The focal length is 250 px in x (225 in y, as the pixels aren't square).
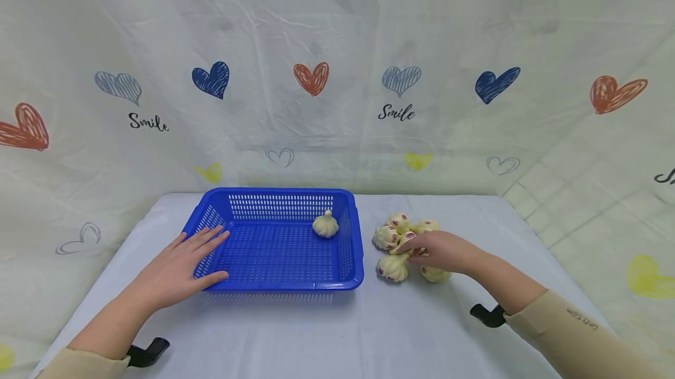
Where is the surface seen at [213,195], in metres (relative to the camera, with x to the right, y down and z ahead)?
(-0.270, 0.015, 0.579)

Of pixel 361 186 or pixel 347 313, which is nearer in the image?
pixel 347 313

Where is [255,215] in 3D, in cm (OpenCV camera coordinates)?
(-19.0, 7.4, 63.2)

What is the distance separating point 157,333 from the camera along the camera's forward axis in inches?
17.20

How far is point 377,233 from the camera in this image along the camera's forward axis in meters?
0.581

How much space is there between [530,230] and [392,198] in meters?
0.357

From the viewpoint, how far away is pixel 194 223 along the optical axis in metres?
0.513

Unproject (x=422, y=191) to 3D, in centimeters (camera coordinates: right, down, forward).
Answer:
(29.6, 0.7, 78.9)

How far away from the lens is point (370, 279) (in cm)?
52.6

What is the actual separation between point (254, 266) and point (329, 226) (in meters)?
0.193

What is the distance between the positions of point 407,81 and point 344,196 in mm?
316

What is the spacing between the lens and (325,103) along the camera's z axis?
590mm

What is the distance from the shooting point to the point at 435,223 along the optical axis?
0.584m

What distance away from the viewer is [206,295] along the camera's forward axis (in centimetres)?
48.5

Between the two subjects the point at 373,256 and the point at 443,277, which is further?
the point at 373,256

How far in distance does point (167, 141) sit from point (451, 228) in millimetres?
721

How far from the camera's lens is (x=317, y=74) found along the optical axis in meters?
0.539

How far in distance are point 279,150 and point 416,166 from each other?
39.3 cm

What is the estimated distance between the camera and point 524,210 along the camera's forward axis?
2.197 ft

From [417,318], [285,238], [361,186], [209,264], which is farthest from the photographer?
[361,186]

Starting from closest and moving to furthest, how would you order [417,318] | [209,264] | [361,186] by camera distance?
[417,318], [209,264], [361,186]

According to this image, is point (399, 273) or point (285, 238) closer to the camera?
point (399, 273)

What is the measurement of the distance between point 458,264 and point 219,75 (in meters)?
0.620
